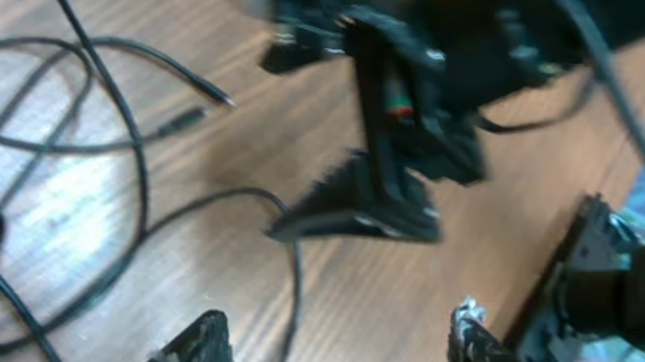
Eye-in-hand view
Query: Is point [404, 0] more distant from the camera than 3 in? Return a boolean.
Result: true
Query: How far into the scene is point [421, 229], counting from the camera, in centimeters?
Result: 20.1 cm
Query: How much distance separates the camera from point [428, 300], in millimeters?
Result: 457 mm
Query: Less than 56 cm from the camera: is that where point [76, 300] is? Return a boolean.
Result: true
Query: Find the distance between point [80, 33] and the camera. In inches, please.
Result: 13.8 in
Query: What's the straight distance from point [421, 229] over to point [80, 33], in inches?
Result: 11.1 in
